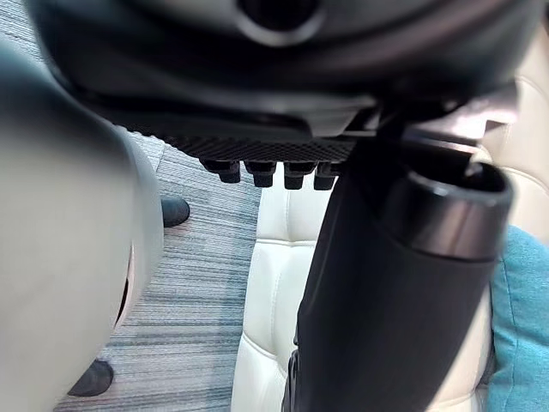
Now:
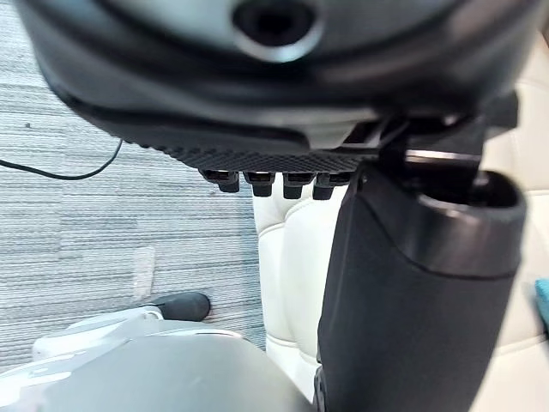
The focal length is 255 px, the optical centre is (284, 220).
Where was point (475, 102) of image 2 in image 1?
on the gripper
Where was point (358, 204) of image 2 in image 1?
on the gripper
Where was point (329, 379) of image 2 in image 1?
on the gripper
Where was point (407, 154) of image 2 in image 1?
moved
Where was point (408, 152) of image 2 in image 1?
moved
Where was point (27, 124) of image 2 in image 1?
out of view
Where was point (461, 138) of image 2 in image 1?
moved
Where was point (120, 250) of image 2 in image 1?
hidden
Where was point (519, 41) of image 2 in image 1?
on the gripper
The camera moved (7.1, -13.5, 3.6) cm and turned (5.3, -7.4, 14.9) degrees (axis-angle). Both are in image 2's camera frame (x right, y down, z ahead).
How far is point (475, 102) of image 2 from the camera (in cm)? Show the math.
Same point in image 1: it moves with the camera, so can't triangulate
Depth by eye: about 4.7 cm
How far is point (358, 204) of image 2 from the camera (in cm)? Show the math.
Same point in image 1: it moves with the camera, so can't triangulate
Depth by eye: about 5.5 cm
